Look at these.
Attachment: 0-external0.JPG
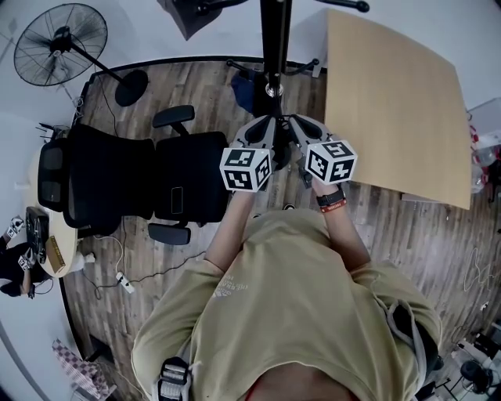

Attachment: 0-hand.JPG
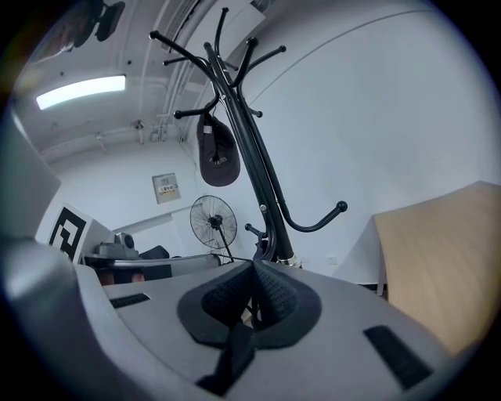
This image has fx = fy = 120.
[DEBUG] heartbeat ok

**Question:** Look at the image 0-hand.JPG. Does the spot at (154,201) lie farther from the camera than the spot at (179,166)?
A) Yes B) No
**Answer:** B

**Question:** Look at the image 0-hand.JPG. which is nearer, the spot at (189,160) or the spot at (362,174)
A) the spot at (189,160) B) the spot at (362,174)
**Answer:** B

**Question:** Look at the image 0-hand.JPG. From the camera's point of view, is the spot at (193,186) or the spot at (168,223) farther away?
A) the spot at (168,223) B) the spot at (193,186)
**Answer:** B

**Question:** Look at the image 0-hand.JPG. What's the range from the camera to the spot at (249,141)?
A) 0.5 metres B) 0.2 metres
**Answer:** B

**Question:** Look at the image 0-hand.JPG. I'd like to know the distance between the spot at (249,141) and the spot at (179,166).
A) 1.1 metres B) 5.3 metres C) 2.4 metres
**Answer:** C

